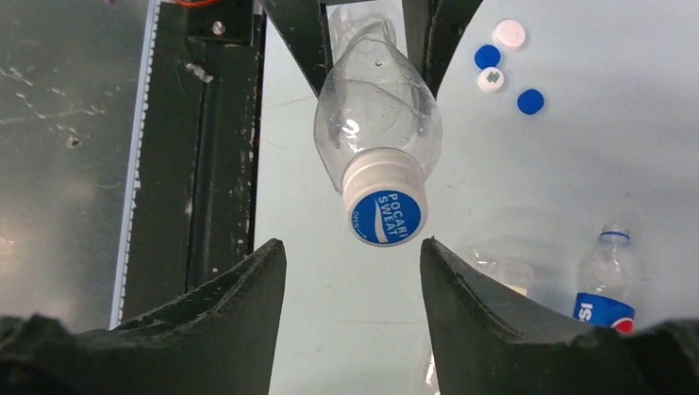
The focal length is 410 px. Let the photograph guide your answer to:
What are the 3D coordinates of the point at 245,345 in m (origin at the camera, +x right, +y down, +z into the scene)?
(-0.025, 0.035, 0.097)

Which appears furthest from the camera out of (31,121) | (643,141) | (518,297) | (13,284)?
(643,141)

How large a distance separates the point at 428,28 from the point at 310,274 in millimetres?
316

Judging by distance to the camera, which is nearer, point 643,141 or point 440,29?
point 440,29

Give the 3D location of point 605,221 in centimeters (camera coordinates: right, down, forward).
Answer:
(31.2, 2.9, 48.9)

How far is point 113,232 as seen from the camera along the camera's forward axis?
0.418 metres

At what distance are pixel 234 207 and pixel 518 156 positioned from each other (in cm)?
34.0

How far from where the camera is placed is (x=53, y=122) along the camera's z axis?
0.431 metres

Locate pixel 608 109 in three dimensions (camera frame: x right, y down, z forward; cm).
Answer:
(33.7, -11.4, 52.0)

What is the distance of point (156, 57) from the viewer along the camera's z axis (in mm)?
457

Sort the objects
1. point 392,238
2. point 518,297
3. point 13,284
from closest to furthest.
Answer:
point 518,297
point 392,238
point 13,284

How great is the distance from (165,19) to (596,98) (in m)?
0.542

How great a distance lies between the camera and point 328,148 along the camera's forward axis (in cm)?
17.1

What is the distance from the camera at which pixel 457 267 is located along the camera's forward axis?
0.359 ft

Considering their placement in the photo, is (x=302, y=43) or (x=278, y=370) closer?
(x=302, y=43)

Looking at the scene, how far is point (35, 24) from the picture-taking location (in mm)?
449

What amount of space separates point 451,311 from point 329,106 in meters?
0.107

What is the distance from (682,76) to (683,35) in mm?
65

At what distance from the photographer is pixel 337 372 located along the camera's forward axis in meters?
0.421

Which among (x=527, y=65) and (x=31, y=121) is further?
(x=527, y=65)

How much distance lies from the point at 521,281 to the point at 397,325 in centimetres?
15.2

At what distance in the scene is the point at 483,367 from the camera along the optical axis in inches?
2.86

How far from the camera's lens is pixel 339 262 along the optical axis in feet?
1.455
